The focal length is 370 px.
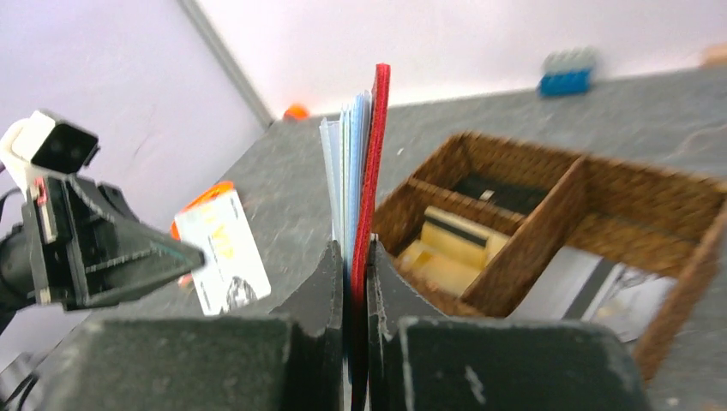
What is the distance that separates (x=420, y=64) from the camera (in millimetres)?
689

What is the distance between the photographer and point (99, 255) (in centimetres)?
27.6

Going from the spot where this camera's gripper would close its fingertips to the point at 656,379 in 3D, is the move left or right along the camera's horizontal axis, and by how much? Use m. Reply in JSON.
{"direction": "right", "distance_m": 0.211}

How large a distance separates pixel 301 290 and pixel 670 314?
0.855 feet

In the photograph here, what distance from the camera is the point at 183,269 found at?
0.27 meters

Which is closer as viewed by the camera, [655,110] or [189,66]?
[655,110]

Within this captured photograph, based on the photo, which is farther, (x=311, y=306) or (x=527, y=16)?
(x=527, y=16)

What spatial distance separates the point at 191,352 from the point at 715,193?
0.36 m

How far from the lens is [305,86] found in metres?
0.88

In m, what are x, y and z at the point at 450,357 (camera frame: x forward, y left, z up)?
(0.032, -0.008, -0.013)

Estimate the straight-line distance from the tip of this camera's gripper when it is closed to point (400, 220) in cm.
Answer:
29.0

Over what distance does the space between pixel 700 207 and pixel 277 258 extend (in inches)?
18.79

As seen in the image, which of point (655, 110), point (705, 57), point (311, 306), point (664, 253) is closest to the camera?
point (311, 306)

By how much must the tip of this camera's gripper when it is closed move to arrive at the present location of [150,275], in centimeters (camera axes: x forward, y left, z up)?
(12.3, 15.5, -3.4)

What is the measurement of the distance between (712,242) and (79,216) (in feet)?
1.44

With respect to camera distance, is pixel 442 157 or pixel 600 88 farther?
pixel 600 88

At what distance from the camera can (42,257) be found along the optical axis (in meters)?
0.25

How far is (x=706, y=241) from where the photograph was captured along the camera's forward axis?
0.24 meters

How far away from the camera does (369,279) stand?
10.2 cm

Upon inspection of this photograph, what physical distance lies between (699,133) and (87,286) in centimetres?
58.6

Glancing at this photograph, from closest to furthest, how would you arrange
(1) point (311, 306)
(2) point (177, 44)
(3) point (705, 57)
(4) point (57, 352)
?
(1) point (311, 306), (3) point (705, 57), (4) point (57, 352), (2) point (177, 44)

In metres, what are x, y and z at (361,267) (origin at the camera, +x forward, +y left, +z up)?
(0.107, 0.000, -0.018)

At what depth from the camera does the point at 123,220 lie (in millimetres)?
279

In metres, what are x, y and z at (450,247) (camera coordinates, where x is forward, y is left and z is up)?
(0.399, -0.096, -0.044)

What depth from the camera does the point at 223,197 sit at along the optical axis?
0.29m

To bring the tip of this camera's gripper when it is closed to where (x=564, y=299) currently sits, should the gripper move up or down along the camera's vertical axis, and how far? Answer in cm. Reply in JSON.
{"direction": "down", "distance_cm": 6.3}

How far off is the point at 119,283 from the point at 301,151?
21.18 inches
